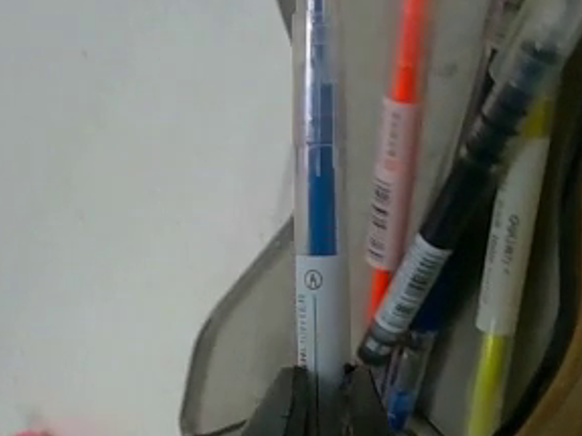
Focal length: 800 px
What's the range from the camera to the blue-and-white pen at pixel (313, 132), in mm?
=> ~149mm
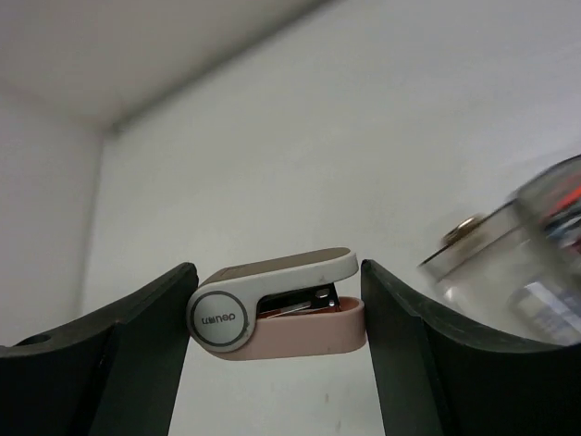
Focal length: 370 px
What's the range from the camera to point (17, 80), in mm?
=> ~638mm
